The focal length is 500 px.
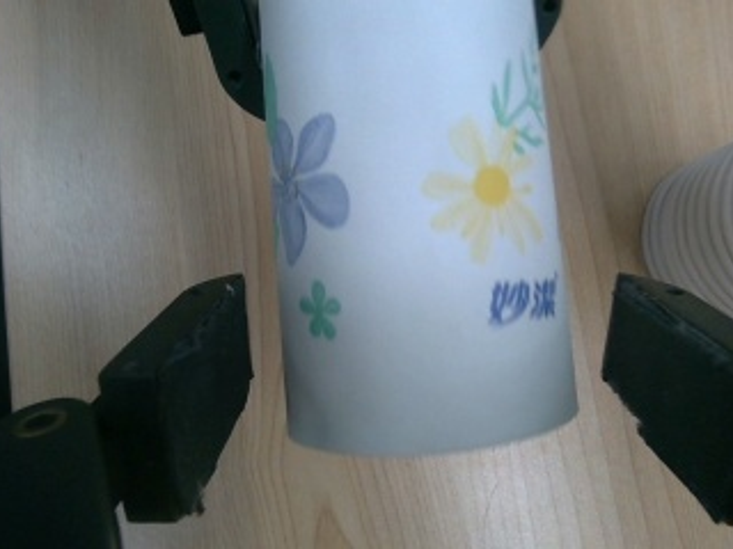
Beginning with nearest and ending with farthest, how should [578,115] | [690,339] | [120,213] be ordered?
[690,339] < [120,213] < [578,115]

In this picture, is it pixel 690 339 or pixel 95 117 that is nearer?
pixel 690 339

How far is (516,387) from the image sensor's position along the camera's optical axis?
77 mm

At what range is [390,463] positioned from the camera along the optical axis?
183mm

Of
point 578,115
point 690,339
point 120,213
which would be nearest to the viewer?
point 690,339

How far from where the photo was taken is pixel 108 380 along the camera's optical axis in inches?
2.51

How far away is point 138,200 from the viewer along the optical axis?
0.616ft

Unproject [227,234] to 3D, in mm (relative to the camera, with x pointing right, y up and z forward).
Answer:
(-52, 15, 189)

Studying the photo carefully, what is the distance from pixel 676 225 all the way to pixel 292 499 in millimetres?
174

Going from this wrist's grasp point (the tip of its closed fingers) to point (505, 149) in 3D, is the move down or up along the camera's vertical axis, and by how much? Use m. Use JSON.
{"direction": "up", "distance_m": 0.026}

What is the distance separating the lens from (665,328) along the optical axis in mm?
77

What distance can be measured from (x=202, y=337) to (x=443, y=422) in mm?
38

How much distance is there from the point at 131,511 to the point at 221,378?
2.2 centimetres

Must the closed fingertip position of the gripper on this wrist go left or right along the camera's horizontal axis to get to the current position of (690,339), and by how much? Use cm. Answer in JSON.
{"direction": "right", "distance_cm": 3.5}

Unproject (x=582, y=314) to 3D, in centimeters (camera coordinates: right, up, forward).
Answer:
(8.7, -1.6, 19.7)

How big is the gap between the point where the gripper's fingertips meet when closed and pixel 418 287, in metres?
0.038

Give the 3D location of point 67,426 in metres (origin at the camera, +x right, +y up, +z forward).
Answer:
(-0.037, -0.019, 0.062)

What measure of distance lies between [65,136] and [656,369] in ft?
0.673

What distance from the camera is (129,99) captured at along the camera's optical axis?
0.192 meters

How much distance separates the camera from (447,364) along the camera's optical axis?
75 mm

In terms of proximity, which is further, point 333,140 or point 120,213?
point 120,213

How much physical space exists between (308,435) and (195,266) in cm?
11.9

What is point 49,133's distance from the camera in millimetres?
189

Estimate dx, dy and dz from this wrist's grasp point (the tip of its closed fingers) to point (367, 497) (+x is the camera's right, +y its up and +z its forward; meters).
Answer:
(-0.012, -0.075, 0.069)

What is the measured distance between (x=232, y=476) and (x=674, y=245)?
0.184 meters

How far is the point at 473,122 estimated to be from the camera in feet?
0.245
